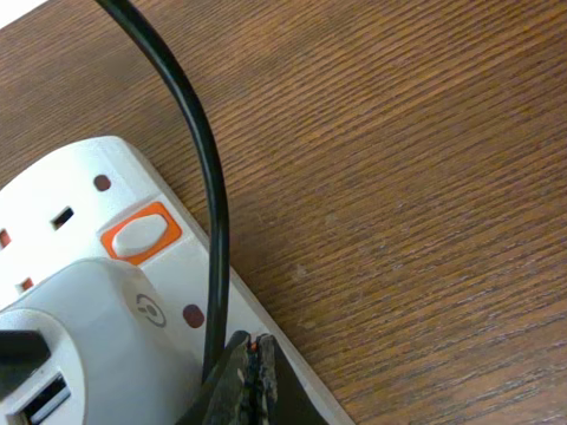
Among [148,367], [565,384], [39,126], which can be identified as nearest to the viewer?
[148,367]

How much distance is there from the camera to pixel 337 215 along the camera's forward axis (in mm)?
139

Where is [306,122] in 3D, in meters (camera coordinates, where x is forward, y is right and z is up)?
(0.151, 0.009, 0.035)

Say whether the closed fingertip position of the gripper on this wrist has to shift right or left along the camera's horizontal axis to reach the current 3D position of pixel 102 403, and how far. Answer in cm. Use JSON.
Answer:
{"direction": "left", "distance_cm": 3.1}

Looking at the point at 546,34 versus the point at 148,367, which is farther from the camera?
the point at 546,34

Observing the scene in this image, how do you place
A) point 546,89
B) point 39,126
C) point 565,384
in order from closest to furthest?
1. point 565,384
2. point 546,89
3. point 39,126

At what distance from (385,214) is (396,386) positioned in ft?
0.182

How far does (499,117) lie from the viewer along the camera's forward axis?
13.7cm

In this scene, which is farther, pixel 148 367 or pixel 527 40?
pixel 527 40

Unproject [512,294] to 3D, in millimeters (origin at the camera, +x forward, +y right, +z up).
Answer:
(123, 70, -25)

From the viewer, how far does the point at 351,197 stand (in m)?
0.140

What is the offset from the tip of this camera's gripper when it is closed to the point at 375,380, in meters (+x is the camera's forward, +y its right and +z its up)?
(0.029, 0.036, -0.018)

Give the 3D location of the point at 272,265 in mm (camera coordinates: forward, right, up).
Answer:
(139, -4, -19)

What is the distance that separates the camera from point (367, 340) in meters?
0.126

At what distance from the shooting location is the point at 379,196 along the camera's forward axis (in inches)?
5.43

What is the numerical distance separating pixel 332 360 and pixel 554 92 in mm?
118

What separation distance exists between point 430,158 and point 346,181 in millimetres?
30

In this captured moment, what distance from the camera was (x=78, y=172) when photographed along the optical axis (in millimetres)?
133

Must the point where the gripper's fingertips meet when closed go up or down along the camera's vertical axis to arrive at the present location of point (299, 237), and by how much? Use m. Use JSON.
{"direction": "up", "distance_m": 0.026}

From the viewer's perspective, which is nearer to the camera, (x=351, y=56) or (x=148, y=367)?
(x=148, y=367)

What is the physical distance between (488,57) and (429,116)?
0.031 m

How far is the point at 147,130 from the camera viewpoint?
0.164 m

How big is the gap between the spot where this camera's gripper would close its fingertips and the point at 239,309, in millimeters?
30

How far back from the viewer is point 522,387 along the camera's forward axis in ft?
0.379

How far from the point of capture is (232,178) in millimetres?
150

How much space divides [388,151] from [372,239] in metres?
0.033

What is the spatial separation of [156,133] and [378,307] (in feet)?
0.373
